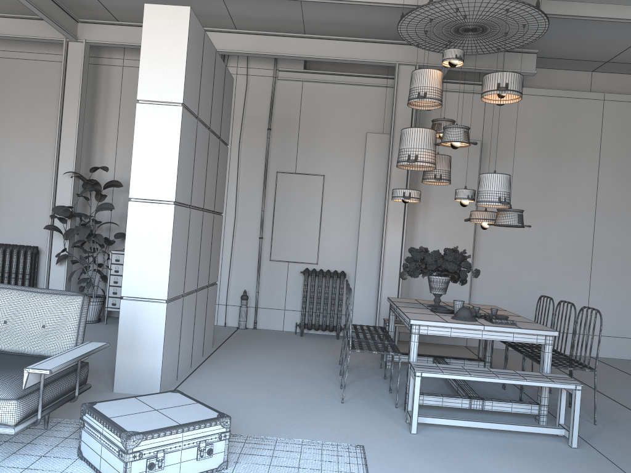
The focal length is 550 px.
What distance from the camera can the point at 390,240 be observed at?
294 inches

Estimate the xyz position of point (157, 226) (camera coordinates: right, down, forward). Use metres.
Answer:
(-1.31, -0.08, 4.53)

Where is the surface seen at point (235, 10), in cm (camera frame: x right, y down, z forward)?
(-106, -298, 722)

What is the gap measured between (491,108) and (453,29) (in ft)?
8.91

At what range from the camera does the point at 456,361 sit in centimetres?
620

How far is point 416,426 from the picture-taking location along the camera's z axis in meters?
4.09

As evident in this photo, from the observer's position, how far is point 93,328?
7169 mm

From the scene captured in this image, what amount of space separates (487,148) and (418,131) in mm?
2930

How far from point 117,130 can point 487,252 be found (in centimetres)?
581

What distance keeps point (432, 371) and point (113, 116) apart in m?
6.34

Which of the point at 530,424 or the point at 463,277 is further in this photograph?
the point at 463,277

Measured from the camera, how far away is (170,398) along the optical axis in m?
3.48

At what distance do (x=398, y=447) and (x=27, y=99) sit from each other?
24.7 ft

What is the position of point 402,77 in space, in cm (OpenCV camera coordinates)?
(119, -217, 748)

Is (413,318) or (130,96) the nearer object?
(413,318)

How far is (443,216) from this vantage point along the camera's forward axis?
7.90 meters

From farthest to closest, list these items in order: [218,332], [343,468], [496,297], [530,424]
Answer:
[496,297] → [218,332] → [530,424] → [343,468]

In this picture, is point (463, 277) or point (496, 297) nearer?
point (463, 277)

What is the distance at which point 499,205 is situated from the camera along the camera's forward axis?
4.90 meters

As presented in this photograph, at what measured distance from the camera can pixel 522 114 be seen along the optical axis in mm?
8046

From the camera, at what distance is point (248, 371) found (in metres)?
5.58

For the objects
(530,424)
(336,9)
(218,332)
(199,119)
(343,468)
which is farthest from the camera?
(218,332)

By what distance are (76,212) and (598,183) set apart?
24.6ft
